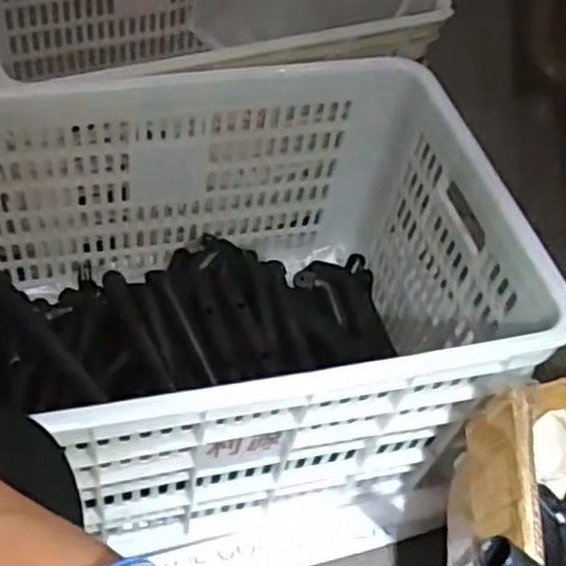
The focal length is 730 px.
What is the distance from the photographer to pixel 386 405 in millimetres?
618

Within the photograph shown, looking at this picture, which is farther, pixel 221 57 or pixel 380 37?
pixel 380 37

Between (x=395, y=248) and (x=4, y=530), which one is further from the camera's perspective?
(x=395, y=248)

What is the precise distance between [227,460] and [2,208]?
0.384 m

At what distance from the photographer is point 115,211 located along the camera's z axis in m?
0.842

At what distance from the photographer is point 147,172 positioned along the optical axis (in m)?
0.814

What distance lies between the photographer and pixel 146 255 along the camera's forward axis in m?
0.909

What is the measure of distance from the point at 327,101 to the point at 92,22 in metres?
0.464

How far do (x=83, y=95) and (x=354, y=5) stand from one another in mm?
398

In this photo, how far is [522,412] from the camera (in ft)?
1.825

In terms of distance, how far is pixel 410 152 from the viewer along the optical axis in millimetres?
828

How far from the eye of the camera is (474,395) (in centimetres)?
64.0

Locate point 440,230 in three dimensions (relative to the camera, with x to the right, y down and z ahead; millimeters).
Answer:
(163, -55, 785)

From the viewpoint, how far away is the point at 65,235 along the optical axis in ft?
2.785

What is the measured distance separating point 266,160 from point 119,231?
19.7cm

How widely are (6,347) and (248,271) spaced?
0.924 ft

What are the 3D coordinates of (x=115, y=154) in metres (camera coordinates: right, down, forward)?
(-0.182, -0.140, 0.778)

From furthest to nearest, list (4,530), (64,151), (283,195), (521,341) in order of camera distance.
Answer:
(283,195) > (64,151) > (521,341) > (4,530)

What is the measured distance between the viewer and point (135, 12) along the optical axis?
1073 mm

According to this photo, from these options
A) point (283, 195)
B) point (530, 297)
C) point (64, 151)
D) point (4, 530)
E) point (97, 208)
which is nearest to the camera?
point (4, 530)

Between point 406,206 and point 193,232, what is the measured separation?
25.8 centimetres

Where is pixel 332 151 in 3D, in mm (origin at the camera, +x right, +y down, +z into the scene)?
(57, -156, 871)

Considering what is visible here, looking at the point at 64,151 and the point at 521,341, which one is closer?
the point at 521,341
